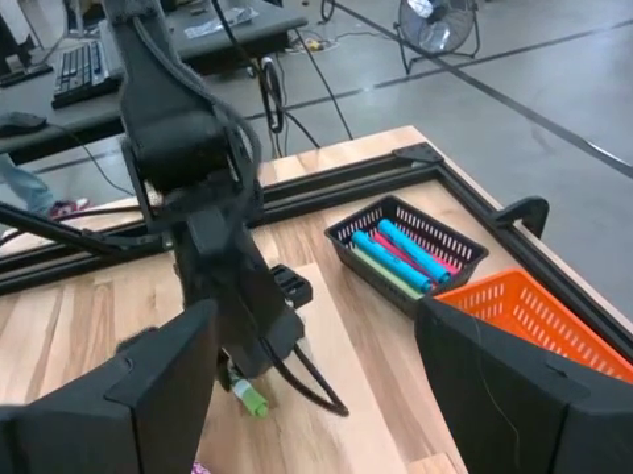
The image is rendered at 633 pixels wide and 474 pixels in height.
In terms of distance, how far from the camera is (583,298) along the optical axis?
466 millimetres

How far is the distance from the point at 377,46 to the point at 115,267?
140.56 inches

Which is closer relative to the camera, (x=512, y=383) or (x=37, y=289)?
(x=512, y=383)

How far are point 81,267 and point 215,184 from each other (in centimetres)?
41.6

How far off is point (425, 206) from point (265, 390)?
35.0cm

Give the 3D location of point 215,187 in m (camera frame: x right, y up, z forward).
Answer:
(-0.069, 0.034, 0.288)

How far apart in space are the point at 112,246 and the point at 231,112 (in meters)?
0.388

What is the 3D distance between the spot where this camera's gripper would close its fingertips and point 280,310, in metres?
0.207

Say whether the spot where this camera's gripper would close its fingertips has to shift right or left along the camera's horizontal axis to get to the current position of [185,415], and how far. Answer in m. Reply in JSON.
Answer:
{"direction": "left", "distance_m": 0.024}

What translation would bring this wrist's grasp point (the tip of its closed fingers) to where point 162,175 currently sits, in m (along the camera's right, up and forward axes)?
(-0.103, 0.060, 0.170)

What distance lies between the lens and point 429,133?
249.3cm

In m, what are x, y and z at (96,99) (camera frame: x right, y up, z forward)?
(-0.512, 0.322, 0.949)

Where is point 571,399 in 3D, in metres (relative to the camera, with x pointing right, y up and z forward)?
(0.035, -0.023, 0.062)

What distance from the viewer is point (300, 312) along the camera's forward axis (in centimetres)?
50.6

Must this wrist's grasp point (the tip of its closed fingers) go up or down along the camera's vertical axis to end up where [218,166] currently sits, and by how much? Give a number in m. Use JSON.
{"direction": "up", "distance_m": 0.068}

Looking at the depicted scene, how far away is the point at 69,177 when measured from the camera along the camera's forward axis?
2531 mm

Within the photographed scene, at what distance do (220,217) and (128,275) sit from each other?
0.380 m

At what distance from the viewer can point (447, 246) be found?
51.9cm

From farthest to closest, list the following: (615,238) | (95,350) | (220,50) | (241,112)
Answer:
(241,112) → (615,238) → (220,50) → (95,350)

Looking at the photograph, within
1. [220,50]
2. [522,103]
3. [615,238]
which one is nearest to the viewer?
[220,50]

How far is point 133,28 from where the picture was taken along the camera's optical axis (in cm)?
28.6

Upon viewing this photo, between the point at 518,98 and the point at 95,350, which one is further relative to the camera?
the point at 518,98

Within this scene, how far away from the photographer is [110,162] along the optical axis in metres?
2.589

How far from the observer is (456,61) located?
126.38 inches

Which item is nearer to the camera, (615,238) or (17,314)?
(17,314)

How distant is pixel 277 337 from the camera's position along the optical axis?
1.042 feet

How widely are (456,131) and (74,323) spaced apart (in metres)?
2.353
